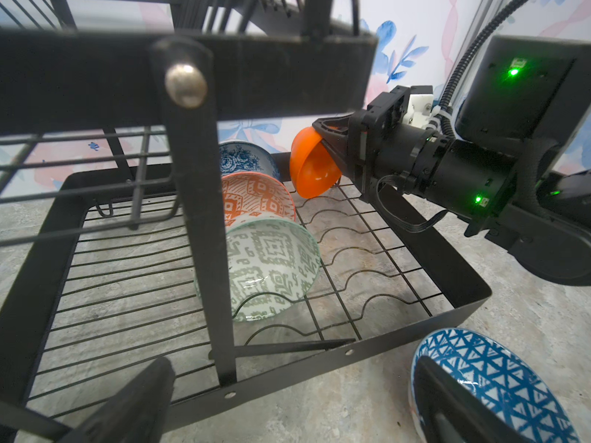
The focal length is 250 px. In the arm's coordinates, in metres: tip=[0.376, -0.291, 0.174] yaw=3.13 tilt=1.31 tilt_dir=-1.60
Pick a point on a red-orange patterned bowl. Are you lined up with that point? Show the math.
Red-orange patterned bowl: pixel (255, 195)
Where the gripper would land if lowered straight down: below the picture
Offset right in the picture ~ -0.034 m
Offset up in the picture ~ 0.178 m
Picture right, in the arm's axes = (cos(yaw), sin(yaw)) = (cos(3.13), sin(3.13)) = (-1.000, 0.012)
Picture up, in the arm's axes = (-sin(yaw), cos(yaw)) = (-0.012, -1.000)
Move = offset right * picture right + offset up * picture up = -0.034 * (-1.000, 0.012) + 0.178 * (-0.012, -1.000) = (0.032, -0.178) m
New position = tip + move = (0.376, -0.291) + (0.032, -0.178) = (0.408, -0.469) m
Distance to move = sqrt(0.032**2 + (-0.178)**2) = 0.181 m
Lined up (within 0.02 m)? 0.181 >= 0.02, so no
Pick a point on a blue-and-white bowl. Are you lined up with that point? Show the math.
Blue-and-white bowl: pixel (243, 161)
Where the gripper would land if lowered straight down: below the picture
Offset right in the picture ~ -0.057 m
Offset up in the picture ~ 0.256 m
Picture right, in the arm's axes = (cos(yaw), sin(yaw)) = (cos(3.13), sin(3.13)) = (-1.000, 0.012)
Picture up, in the arm's axes = (-sin(yaw), cos(yaw)) = (-0.012, -1.000)
Move = offset right * picture right + offset up * picture up = -0.057 * (-1.000, 0.012) + 0.256 * (-0.012, -1.000) = (0.054, -0.257) m
New position = tip + move = (0.376, -0.291) + (0.054, -0.257) = (0.430, -0.548) m
Distance to move = sqrt(0.054**2 + (-0.257)**2) = 0.263 m
Lined up (within 0.02 m)? 0.263 >= 0.02, so no
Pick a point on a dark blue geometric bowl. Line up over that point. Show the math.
Dark blue geometric bowl: pixel (481, 376)
Where the gripper would land if lowered straight down: below the picture
Offset right in the picture ~ 0.188 m
Offset up in the picture ~ 0.048 m
Picture right, in the arm's axes = (cos(yaw), sin(yaw)) = (cos(3.13), sin(3.13)) = (-1.000, 0.012)
Picture up, in the arm's axes = (-sin(yaw), cos(yaw)) = (-0.012, -1.000)
Move = offset right * picture right + offset up * picture up = 0.188 * (-1.000, 0.012) + 0.048 * (-0.012, -1.000) = (-0.189, -0.046) m
New position = tip + move = (0.376, -0.291) + (-0.189, -0.046) = (0.187, -0.337) m
Distance to move = sqrt((-0.189)**2 + (-0.046)**2) = 0.195 m
Lined up to begin with (within 0.02 m)? 0.195 >= 0.02, so no
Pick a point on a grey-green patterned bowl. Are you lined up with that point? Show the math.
Grey-green patterned bowl: pixel (271, 268)
Where the gripper would land if lowered straight down: below the picture
Offset right in the picture ~ -0.014 m
Offset up in the picture ~ 0.148 m
Picture right, in the arm's axes = (cos(yaw), sin(yaw)) = (cos(3.13), sin(3.13)) = (-1.000, 0.012)
Picture up, in the arm's axes = (-sin(yaw), cos(yaw)) = (-0.012, -1.000)
Move = offset right * picture right + offset up * picture up = -0.014 * (-1.000, 0.012) + 0.148 * (-0.012, -1.000) = (0.012, -0.148) m
New position = tip + move = (0.376, -0.291) + (0.012, -0.148) = (0.388, -0.439) m
Distance to move = sqrt(0.012**2 + (-0.148)**2) = 0.148 m
Lined up (within 0.02 m)? 0.148 >= 0.02, so no
